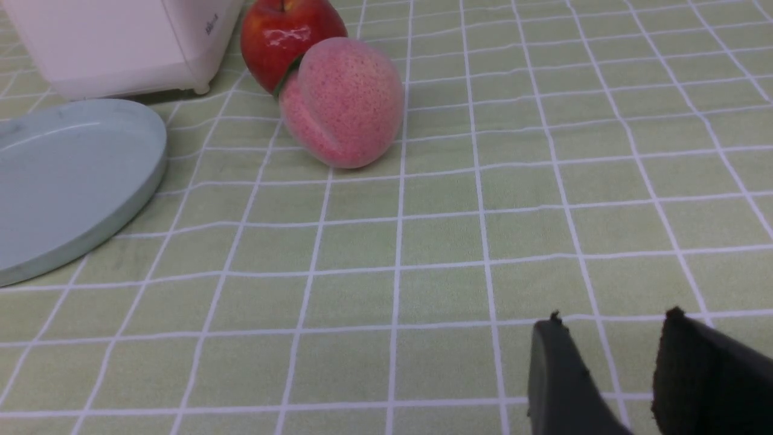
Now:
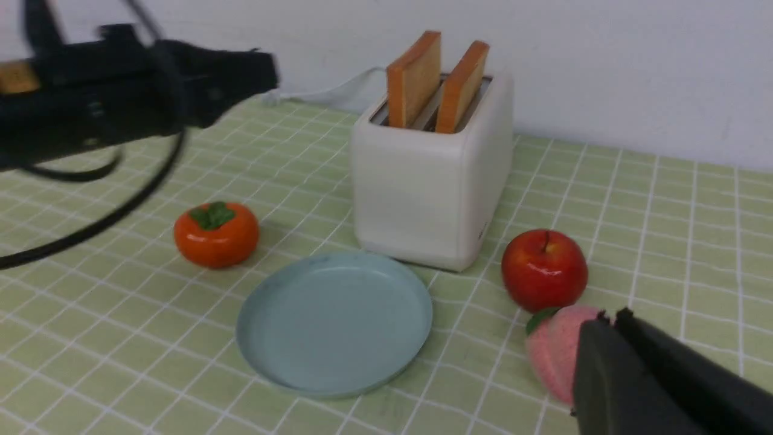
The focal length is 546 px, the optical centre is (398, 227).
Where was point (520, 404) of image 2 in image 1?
[300, 192]
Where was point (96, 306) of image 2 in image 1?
out of view
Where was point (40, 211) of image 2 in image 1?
out of view
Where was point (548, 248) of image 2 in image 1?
[287, 6]
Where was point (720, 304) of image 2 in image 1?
[501, 35]
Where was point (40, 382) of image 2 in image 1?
out of view
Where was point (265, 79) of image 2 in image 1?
moved
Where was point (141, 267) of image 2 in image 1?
out of view
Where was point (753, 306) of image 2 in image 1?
[534, 26]
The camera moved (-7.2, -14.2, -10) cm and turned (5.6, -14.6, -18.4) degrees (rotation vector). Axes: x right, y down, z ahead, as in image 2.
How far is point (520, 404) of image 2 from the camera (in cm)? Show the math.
In image 1: (300, 192)
Lens distortion: small
With the camera's turn undone = (300, 192) rotated by (-5.6, 14.6, 18.4) degrees = (445, 238)
Disparity in y = 238 - 404 = -166 px
Pixels from centre = 238 - 227 = 11 px
Depth = (focal length × move down - pixels from centre × move ahead) / disparity = (546 × (-14.2) - 11 × (-10)) / (-166) = (-7753.2 - (-110)) / (-166) = -7643.2 / (-166) = 46.0 cm
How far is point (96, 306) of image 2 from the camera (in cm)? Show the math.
In image 1: out of view, so can't triangulate
Depth by eye ≈ 59.1 cm
